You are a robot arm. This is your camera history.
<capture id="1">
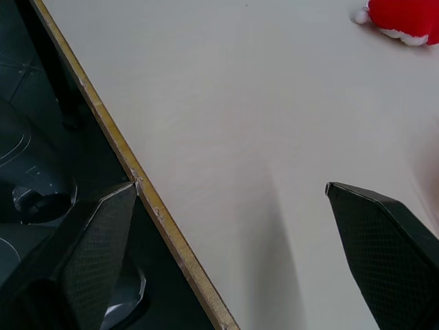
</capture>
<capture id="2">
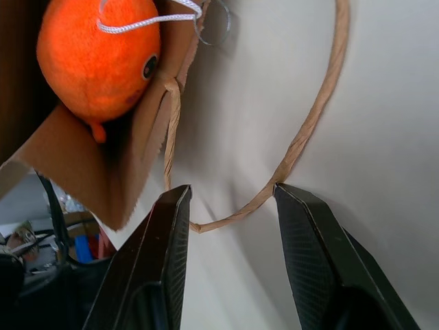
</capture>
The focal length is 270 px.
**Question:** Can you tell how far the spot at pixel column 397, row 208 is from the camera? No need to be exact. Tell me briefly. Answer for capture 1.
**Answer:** Estimated at 3 inches.

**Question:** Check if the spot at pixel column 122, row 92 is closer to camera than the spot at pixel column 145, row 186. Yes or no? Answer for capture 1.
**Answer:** No

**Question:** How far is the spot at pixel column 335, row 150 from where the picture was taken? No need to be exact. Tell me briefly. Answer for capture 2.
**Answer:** Its depth is about 3 inches.

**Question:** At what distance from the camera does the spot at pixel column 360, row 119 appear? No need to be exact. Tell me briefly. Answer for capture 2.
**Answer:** It's 3 inches away.

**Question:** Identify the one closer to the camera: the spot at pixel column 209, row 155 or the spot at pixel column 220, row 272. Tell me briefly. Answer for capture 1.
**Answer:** The spot at pixel column 220, row 272, I think.

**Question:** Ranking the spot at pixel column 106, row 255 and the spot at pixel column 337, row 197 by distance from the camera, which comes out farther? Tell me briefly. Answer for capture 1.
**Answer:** The spot at pixel column 337, row 197 is deeper.

